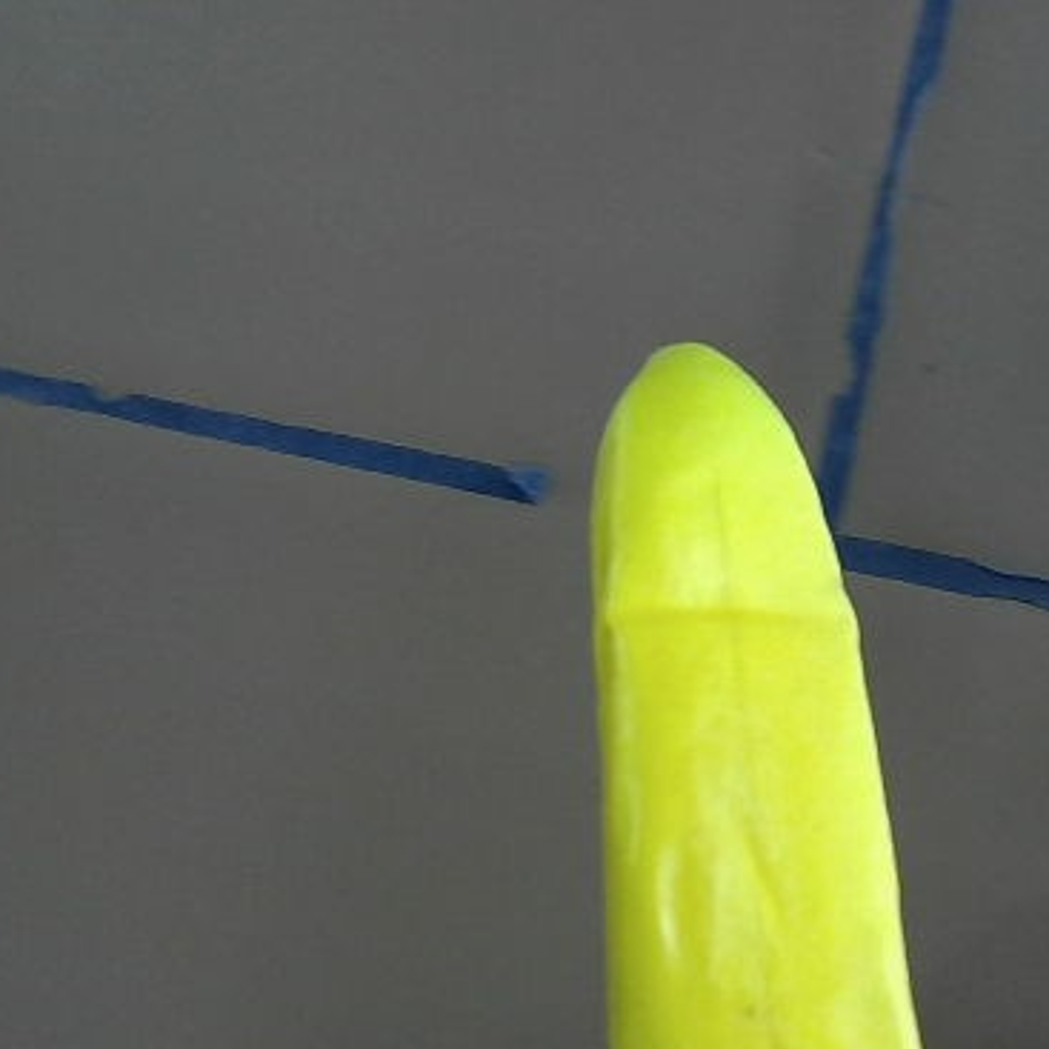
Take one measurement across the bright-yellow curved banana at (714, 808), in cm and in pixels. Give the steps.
True span ≈ 3.0 cm
Edges: (607, 819), (882, 792)
Span in the image = √((882 − 607)² + (819 − 792)²) = 276 px
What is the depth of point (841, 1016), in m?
0.129
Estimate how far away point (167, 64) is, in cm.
48.8
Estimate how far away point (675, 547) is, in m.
0.157
